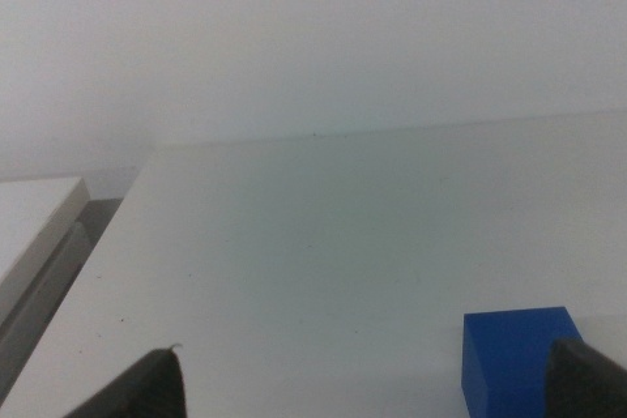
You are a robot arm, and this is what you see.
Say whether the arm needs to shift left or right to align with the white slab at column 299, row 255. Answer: left
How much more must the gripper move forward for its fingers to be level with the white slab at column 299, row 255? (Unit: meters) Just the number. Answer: 0.308
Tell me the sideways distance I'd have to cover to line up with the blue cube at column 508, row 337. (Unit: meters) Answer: right: 0.072
